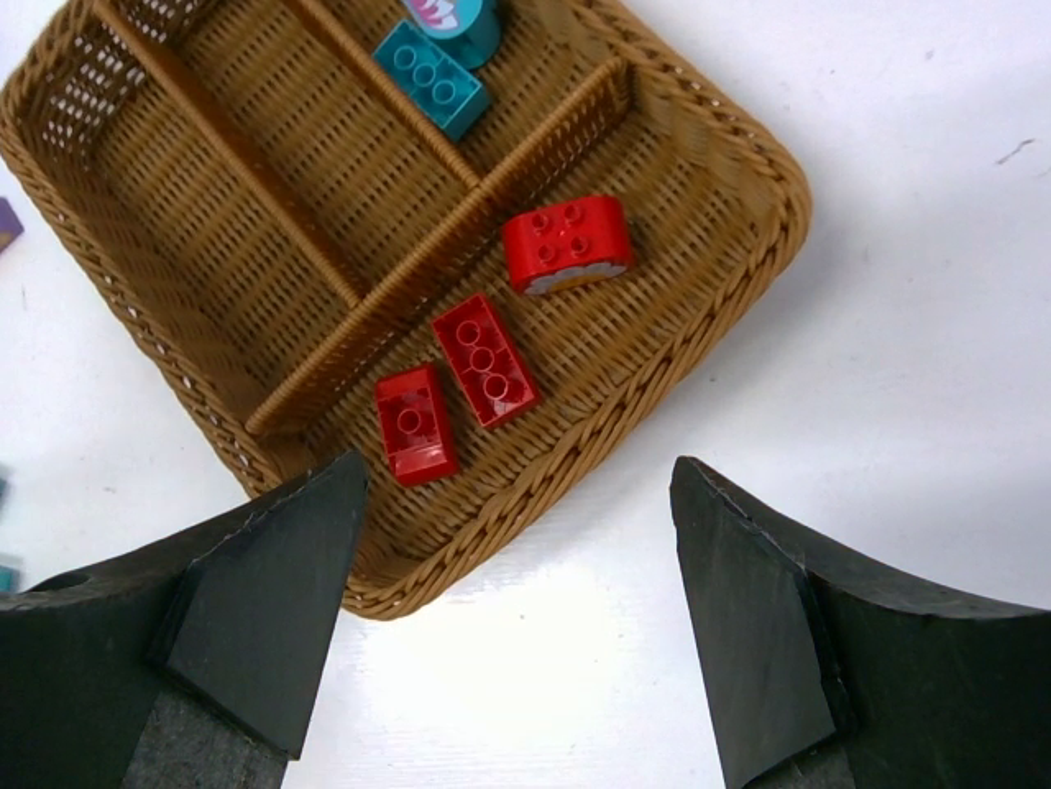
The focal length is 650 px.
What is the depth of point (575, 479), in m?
0.291
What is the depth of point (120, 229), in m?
0.389
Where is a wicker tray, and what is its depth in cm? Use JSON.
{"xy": [785, 206], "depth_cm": 27.8}
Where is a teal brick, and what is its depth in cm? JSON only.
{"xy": [431, 78], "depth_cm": 35.5}
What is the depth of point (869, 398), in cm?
31.9
